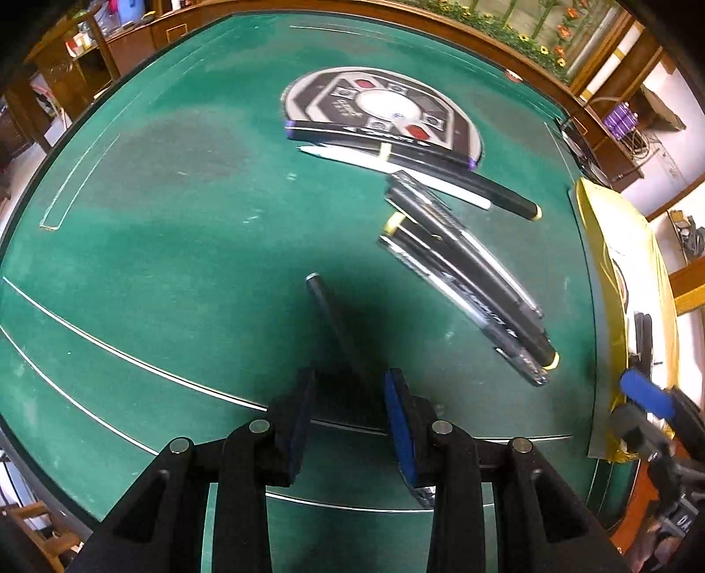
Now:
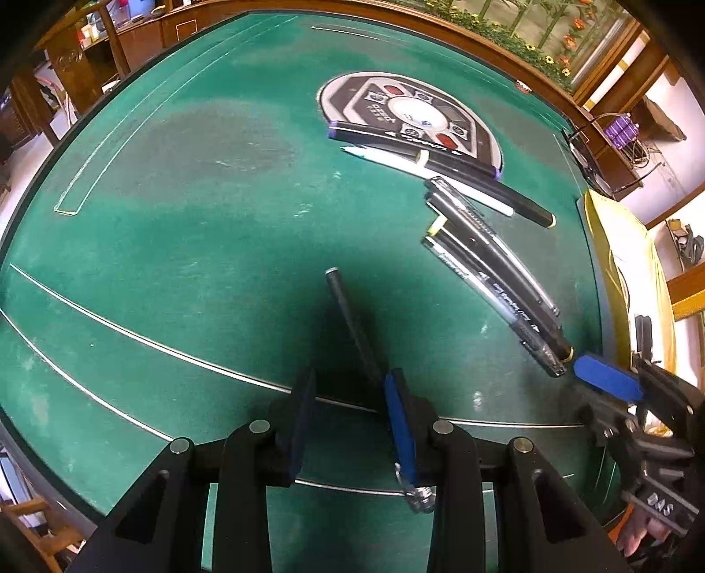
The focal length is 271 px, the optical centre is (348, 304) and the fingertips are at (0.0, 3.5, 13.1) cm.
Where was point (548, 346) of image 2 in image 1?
[528, 352]
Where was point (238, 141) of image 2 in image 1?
[201, 149]
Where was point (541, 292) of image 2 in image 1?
[520, 292]
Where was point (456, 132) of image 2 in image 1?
[430, 123]
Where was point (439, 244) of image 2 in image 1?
[396, 243]
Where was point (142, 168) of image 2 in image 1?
[116, 181]
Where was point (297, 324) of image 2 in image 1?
[255, 334]
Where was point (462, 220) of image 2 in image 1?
[426, 216]
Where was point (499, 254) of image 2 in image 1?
[468, 251]
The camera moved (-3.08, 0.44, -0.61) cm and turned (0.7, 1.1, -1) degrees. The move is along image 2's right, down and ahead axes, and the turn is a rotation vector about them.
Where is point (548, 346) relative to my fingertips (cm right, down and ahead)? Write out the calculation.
Same point in image 1: (528, 352)
Lens distortion: too large to triangulate
Depth: about 15.4 cm
Right of the camera: about 14.4 cm
Down from the camera: about 3.0 cm
Offset = (right, down, depth) - fingertips = (14.4, 3.0, 15.4) - (0.0, 3.5, 13.1) = (14.4, -0.5, 2.3) cm
Between the fingers? no
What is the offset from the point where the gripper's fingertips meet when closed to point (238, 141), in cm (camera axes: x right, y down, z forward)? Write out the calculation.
Same point in image 1: (201, 149)
Lens distortion: too large to triangulate
Depth: about 16.6 cm
Right of the camera: about -8.3 cm
Down from the camera: about -12.3 cm
Offset = (right, down, depth) - fingertips = (-8.3, -12.3, 16.6) - (0.0, 3.5, 13.1) = (-8.3, -15.8, 3.5) cm
Between the fingers? no
